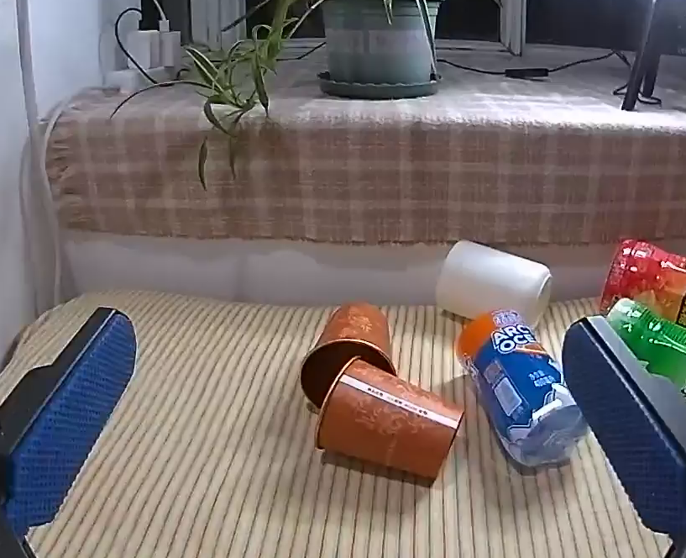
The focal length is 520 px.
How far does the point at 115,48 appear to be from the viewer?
25.06 inches

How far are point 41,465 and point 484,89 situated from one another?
2.045 feet

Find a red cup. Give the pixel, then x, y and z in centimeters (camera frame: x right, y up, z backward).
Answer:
[653, 278], at (28.9, -1.3, -42.4)

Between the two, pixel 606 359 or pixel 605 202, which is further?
pixel 605 202

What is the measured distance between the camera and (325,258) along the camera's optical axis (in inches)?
21.41

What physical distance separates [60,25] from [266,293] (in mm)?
407

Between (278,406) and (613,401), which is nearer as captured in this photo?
(613,401)

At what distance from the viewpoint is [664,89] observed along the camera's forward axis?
63.6 centimetres

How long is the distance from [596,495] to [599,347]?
11.35 inches

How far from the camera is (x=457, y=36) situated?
114.0cm

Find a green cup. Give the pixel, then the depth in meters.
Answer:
(670,350), 0.358 meters

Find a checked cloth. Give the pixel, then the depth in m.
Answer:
(426, 169), 0.485 m

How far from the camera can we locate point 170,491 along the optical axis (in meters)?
0.327

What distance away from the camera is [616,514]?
0.291 metres

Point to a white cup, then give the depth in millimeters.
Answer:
(494, 282), 462 millimeters

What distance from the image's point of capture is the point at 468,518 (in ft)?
1.017

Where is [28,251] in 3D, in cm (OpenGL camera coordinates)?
(-36.1, 1.5, -52.0)

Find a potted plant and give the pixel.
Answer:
[380, 34]

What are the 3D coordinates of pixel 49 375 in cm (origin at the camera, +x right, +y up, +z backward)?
(-5.3, -2.0, -8.3)

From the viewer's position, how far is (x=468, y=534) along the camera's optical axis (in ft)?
0.980

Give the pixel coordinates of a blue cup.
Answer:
[519, 387]

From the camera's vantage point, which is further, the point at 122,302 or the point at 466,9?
the point at 466,9

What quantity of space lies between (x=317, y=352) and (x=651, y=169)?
38.6 cm
